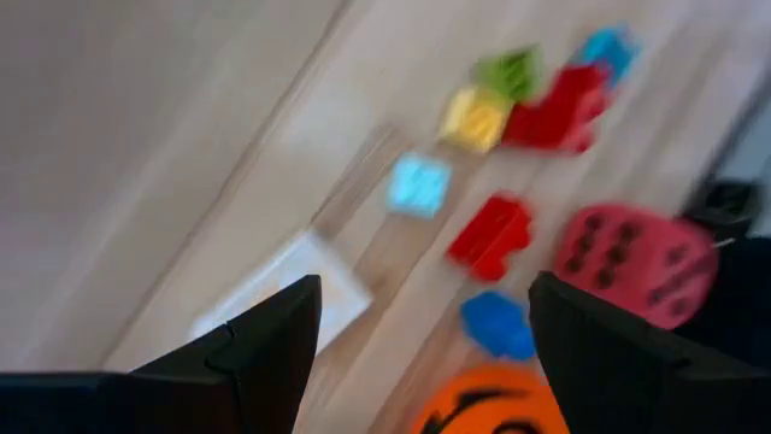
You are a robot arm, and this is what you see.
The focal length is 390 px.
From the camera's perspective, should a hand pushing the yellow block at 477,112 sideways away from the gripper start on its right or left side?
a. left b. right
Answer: a.
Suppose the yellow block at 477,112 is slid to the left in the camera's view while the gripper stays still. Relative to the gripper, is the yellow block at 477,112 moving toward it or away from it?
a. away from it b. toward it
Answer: b.
